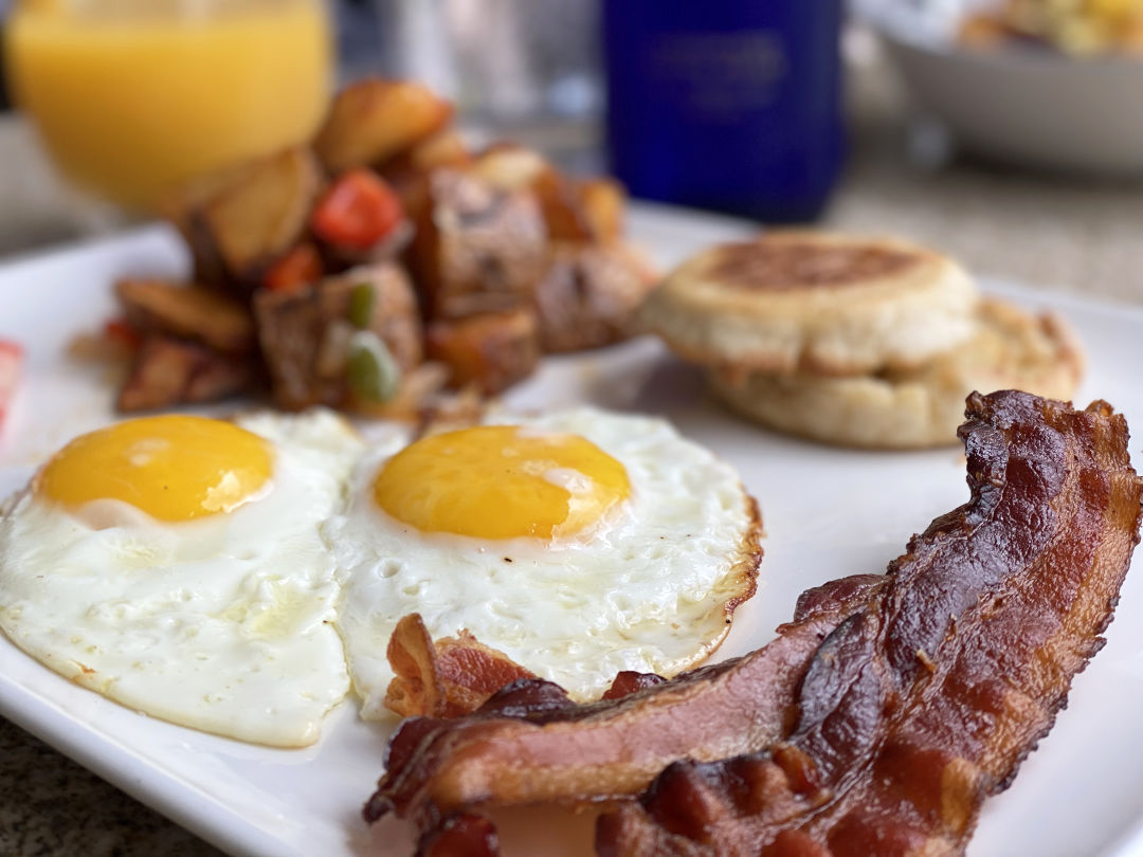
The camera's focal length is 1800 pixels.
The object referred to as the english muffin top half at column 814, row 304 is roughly 87 millimetres long.
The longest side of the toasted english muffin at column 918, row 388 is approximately 92 millimetres.
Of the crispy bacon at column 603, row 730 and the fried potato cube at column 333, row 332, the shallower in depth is the crispy bacon.
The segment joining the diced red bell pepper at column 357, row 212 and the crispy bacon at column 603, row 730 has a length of 235 millimetres.
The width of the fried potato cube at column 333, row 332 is 34 millimetres.
